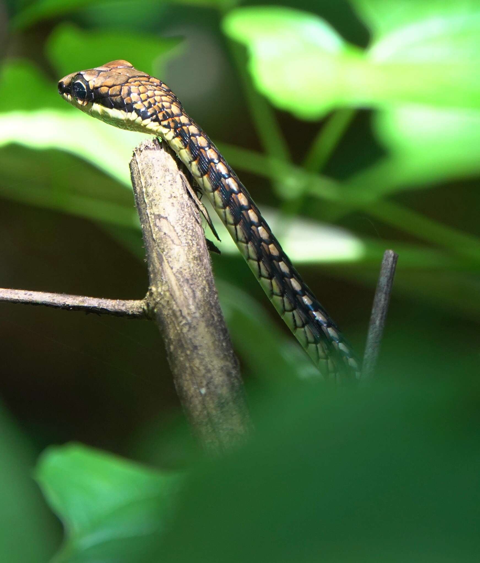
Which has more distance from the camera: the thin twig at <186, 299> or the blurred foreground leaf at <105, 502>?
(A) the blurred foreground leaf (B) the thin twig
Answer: (A)
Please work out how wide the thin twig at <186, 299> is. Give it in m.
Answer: 0.010 meters
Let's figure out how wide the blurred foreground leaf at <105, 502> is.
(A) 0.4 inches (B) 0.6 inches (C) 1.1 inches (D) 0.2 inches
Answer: (C)
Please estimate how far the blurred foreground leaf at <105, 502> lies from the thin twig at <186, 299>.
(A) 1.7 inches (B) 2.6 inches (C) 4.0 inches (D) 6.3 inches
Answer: (B)
